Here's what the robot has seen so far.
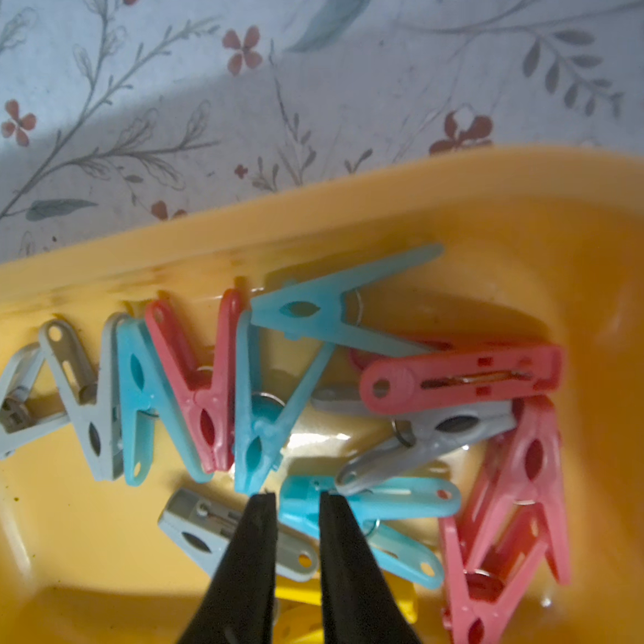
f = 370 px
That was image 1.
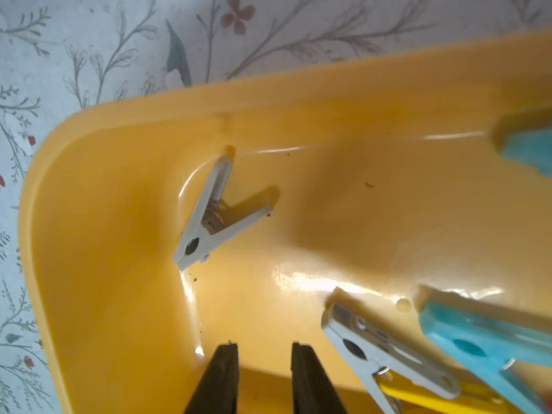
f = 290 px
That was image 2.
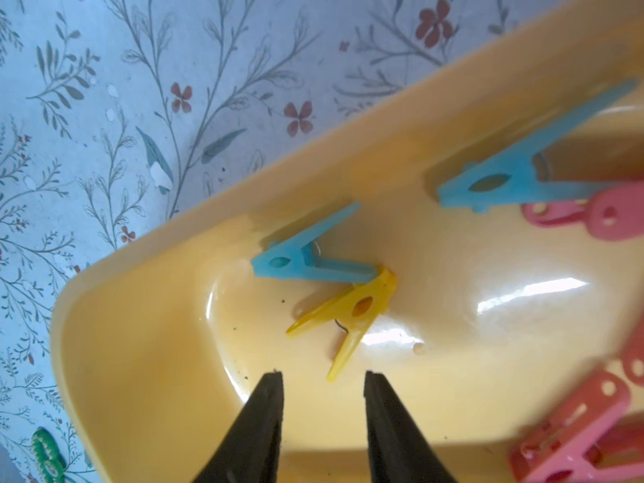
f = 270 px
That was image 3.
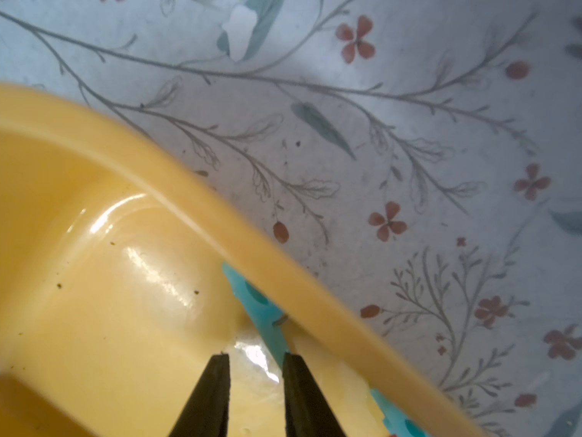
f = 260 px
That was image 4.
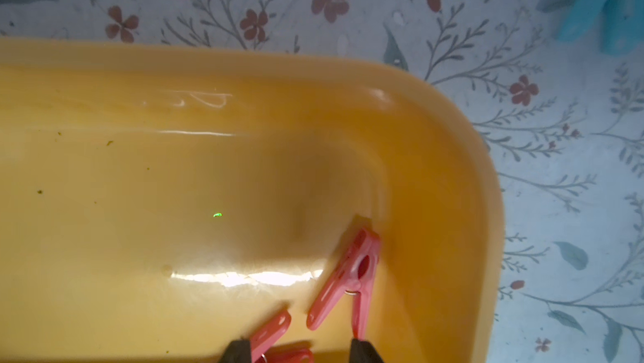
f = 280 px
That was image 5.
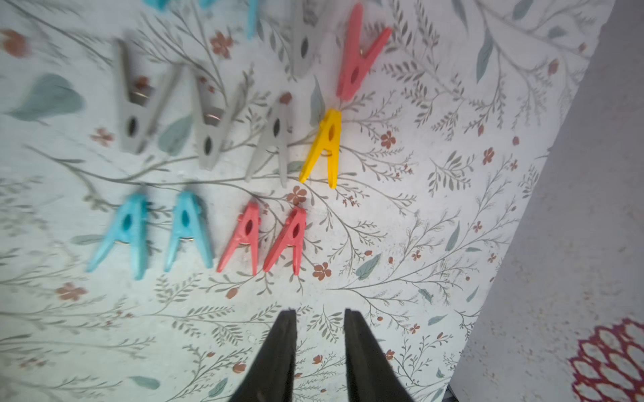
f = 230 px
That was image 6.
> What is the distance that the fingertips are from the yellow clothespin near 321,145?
11.1 cm.
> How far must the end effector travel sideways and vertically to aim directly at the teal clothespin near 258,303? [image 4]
0.1 cm right; 2.2 cm up.
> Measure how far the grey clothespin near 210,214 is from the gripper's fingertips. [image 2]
6.4 cm.
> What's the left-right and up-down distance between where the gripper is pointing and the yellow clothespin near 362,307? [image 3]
1.7 cm right; 1.0 cm up.
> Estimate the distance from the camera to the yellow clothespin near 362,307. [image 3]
11.8 cm.
